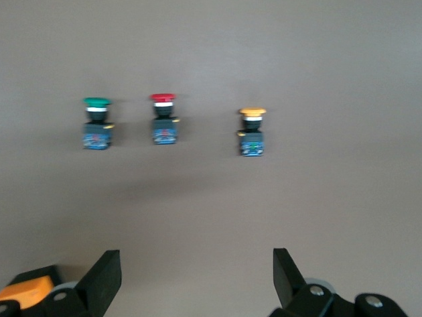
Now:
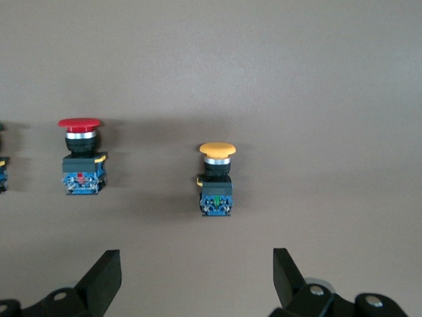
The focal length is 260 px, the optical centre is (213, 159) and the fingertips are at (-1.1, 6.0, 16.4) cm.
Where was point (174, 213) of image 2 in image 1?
[222, 157]
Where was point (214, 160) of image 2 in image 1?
[250, 118]
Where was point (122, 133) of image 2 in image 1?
[188, 103]
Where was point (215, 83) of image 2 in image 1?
[248, 67]
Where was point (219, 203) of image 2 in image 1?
[255, 147]
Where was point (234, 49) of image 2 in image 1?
[261, 43]
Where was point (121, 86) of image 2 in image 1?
[188, 71]
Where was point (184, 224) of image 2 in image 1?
[229, 164]
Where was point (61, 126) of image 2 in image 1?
[149, 99]
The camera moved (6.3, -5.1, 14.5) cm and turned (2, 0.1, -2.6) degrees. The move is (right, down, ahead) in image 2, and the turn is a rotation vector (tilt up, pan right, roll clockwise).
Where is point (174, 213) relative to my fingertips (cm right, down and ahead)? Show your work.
Match in image 1: (222, 157)
Lens distortion: small
With the camera's turn undone = (222, 157) rotated by (-2, -0.1, 2.6) degrees = (221, 166)
Disparity in x = 221 − 174 = 47 px
Pixels from centre = 221 − 213 = 8 px
Depth = (focal length × move right − pixels from centre × move ahead) / disparity = (260 × 6.3 − 8 × 14.5) / 47 = (1638 − 116) / 47 = 1522 / 47 = 32.4 cm
Right of the camera = (x − centre x) × depth / focal length = (174 − 213) × 32.4 / 260 = -4.9 cm
Down from the camera = (y − centre y) × depth / focal length = (213 − 159) × 32.4 / 260 = 6.7 cm
Offset = (right, down, depth) − fingertips = (-4.9, 6.7, 32.4) − (-1.1, 6.0, 16.4) = (-3.8, 0.7, 16.0) cm
Would the fingertips close on that exact spot? no
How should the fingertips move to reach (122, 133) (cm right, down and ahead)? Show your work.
Match in image 1: (188, 103)
Lens distortion: small
With the camera's turn undone = (188, 103) rotated by (-2, -0.1, 2.6) degrees = (190, 111)
Disparity in x = 190 − 122 = 68 px
Pixels from centre = 190 − 213 = -23 px
Depth = (focal length × move right − pixels from centre × move ahead) / disparity = (260 × 6.3 − (-23) × 14.5) / 68 = (1638 − (-333.5)) / 68 = 1971.5 / 68 = 29.0 cm
Right of the camera ≈ -10.3 cm
Down from the camera ≈ -2.9 cm
Offset = (right, down, depth) − fingertips = (-10.3, -2.9, 29.0) − (-1.1, 6.0, 16.4) = (-9.2, -8.9, 12.6) cm
Would the fingertips close on that exact spot? no
